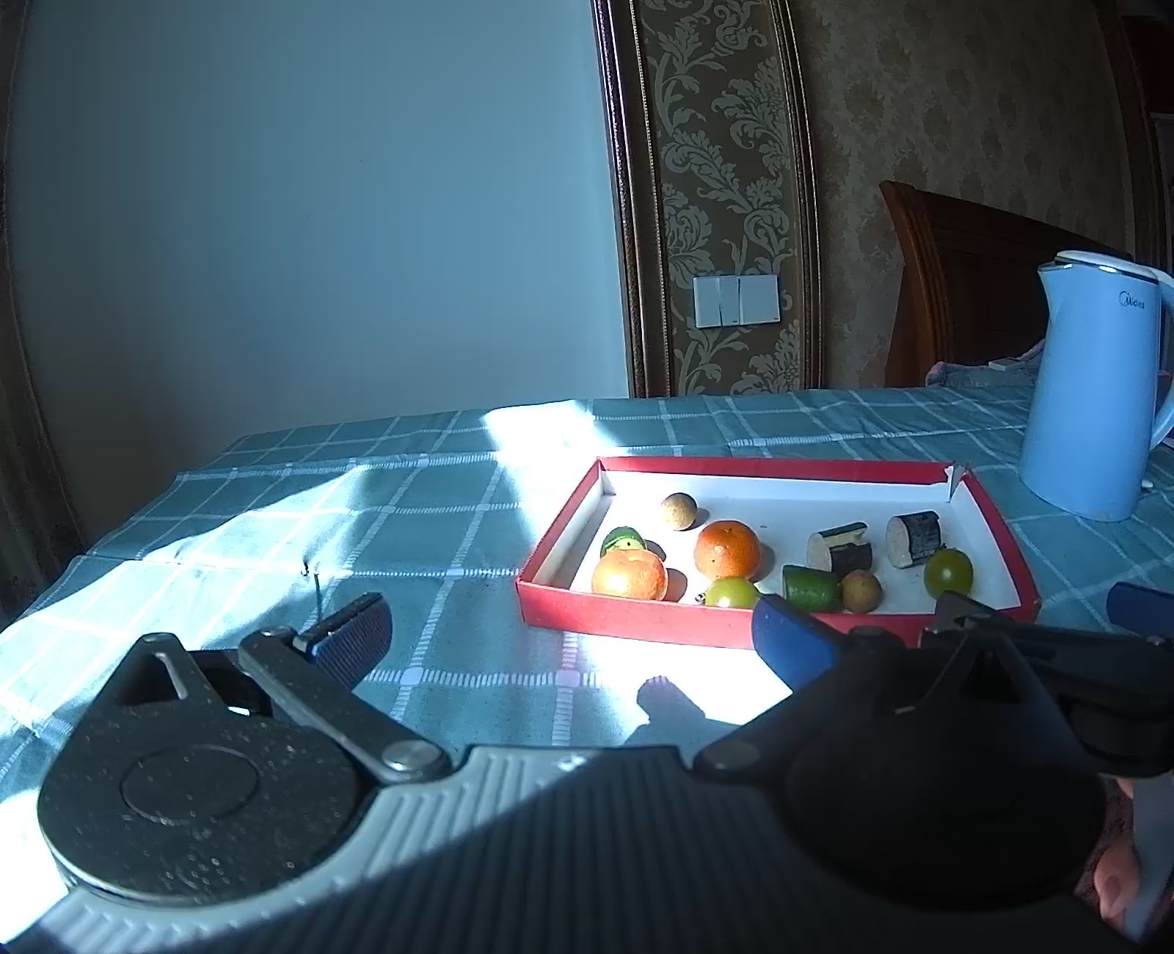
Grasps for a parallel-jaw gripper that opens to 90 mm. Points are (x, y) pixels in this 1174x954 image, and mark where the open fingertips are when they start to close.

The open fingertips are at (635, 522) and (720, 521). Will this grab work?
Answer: Yes

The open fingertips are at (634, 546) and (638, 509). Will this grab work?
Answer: No

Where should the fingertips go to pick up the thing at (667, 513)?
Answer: [[638, 534], [716, 511]]

